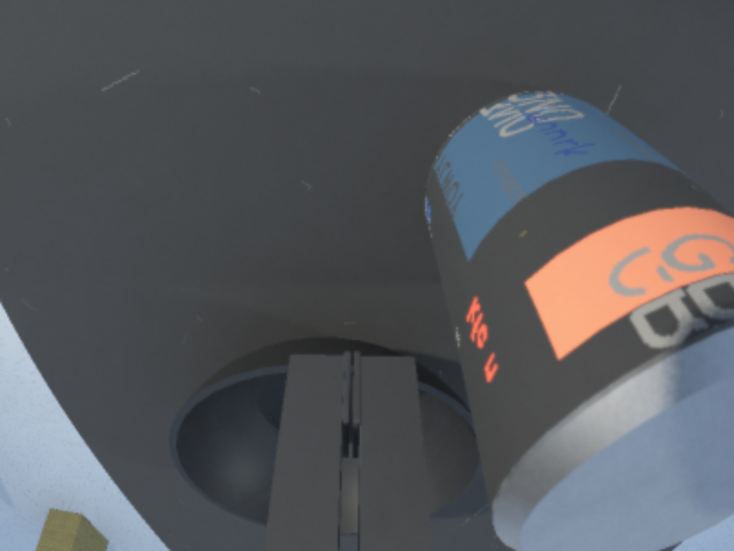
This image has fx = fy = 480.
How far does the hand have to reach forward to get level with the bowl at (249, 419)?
2 inches.
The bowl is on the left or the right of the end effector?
Left.
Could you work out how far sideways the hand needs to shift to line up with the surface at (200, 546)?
5 inches left.
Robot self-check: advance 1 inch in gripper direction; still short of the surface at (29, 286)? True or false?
True.
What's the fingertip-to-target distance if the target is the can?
3 inches.
